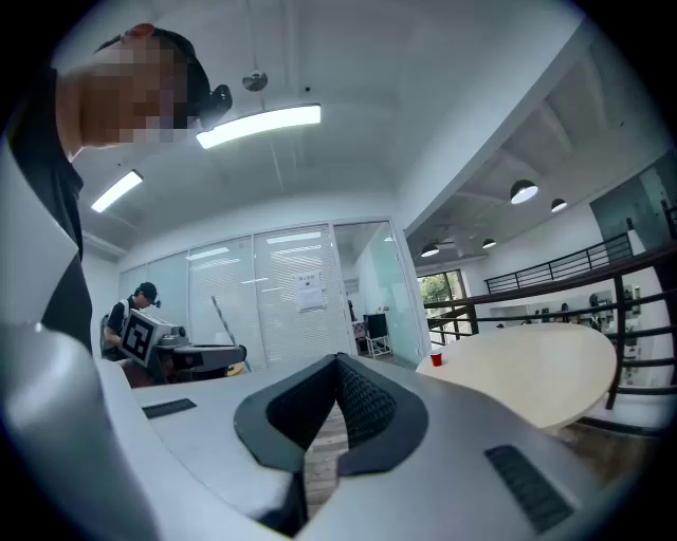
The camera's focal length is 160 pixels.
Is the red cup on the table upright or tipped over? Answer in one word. Upright
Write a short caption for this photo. A gripper's-eye view of a bright indoor space with a pale round-edged table and dark railings.
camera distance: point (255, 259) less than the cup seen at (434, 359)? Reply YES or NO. NO
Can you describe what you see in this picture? Beyond your gripper's dark jaws is a white-walled room with glass partitions, a pale table holding a small red cup, dark railings, and two people in dark caps on the left, one of them close to the camera.
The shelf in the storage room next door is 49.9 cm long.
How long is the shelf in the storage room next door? The shelf in the storage room next door is 49.9 cm long.
